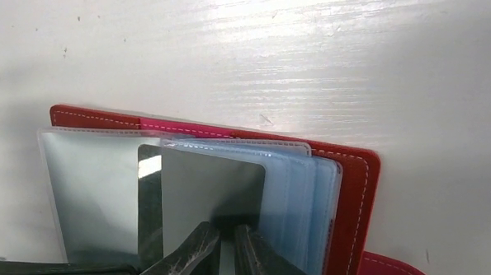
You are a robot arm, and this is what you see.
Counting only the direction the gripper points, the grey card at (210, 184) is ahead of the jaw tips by 0.6 inches.
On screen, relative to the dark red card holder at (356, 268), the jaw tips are higher.
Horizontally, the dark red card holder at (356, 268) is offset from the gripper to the right.
